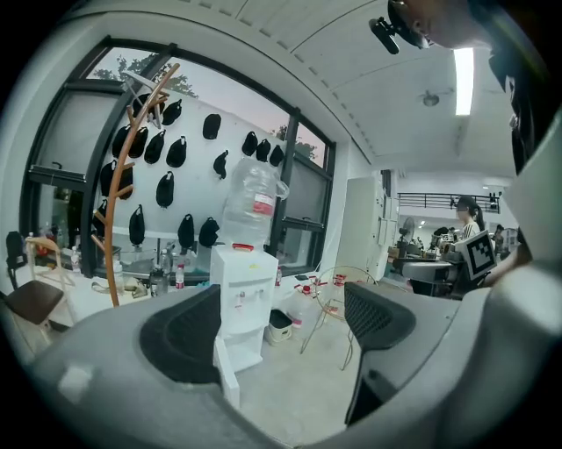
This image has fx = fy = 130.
Question: What is the distance between the camera and point column 401, row 247? No need to be exact.
Answer: 2.7 m

Question: What is the distance between the camera and point column 317, row 260? No need to be exact.
Answer: 2.0 m

Question: What is the distance between the camera and point column 262, row 129? No need to be exact.
Answer: 1.3 m

